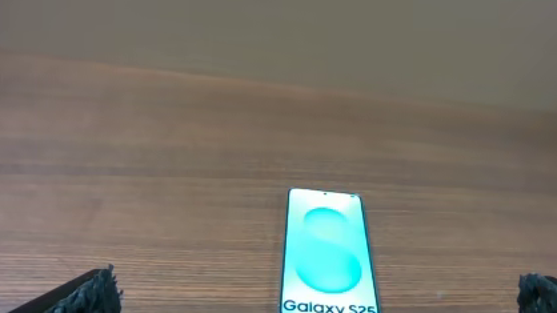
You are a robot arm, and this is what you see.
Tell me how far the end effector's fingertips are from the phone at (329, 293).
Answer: 22.5cm.
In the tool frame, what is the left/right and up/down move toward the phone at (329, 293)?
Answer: 0.1cm to the right, 16.0cm down.
